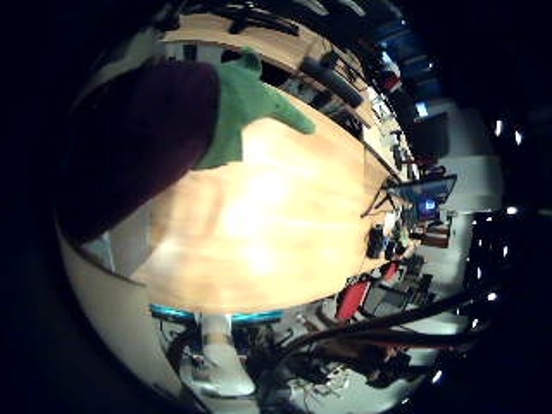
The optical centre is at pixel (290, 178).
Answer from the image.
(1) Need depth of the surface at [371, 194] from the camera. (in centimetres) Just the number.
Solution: 71.2
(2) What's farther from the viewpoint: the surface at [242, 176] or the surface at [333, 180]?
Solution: surface at [333, 180]
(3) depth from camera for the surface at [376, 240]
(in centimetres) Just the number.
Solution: 64.7
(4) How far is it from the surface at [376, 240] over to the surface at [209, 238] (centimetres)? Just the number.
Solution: 82.8
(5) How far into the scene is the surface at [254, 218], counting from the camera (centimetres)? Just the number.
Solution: 33.6
